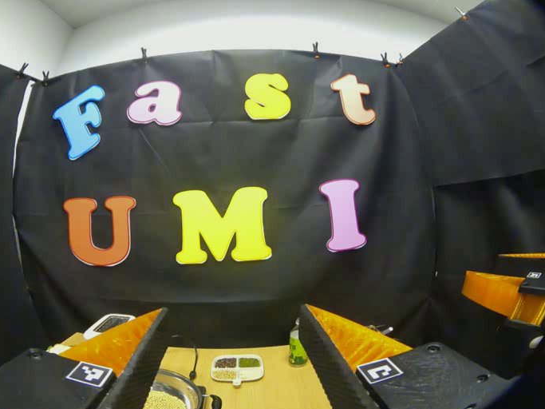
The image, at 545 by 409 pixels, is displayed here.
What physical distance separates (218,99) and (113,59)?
69.1 centimetres

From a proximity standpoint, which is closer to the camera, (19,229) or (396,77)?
(19,229)

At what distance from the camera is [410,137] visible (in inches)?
36.44

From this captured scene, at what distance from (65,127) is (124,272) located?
0.724 m

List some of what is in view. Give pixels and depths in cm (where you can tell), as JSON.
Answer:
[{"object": "steel pot", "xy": [167, 407]}, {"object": "white divided dish", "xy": [237, 368], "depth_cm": 59.8}]

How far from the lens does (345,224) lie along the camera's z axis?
910 millimetres

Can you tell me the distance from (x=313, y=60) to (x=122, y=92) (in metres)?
0.832

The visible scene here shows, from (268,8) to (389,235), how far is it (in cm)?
141.9

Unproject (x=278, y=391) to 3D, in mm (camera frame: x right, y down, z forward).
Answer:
(39, 552, 496)

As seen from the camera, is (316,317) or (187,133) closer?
(316,317)

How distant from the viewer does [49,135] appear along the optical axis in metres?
0.725

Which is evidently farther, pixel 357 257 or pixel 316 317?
pixel 357 257

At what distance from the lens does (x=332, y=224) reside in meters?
0.914

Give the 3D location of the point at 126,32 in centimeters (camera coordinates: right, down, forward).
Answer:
(-76.6, -110.2, 93.2)

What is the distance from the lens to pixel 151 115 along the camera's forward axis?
84.3 cm

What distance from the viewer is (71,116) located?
764 mm

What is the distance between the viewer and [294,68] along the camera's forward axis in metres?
0.936

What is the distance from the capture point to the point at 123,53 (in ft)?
3.019
